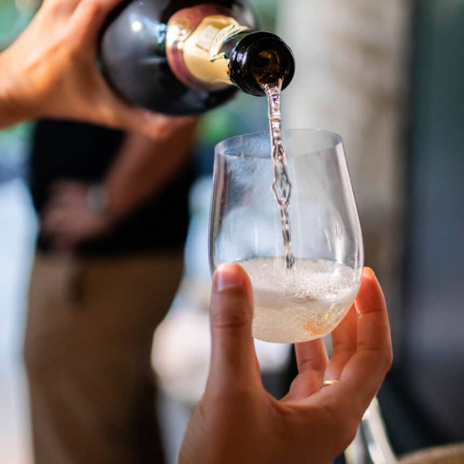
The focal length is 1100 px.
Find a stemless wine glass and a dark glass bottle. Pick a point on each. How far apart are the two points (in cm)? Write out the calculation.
Stemless wine glass: pixel (310, 226), depth ≈ 61.8 cm
Dark glass bottle: pixel (189, 43), depth ≈ 71.1 cm
Offset in the image plane ≈ 13.7 cm
Depth offset = 71.1 - 61.8 = 9.3 cm
Total distance = √(offset in the image plane² + depth offset²) = √(13.7² + 9.3²) = 16.6 cm
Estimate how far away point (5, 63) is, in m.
0.78
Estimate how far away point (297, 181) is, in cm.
61.5
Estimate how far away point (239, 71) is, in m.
0.64
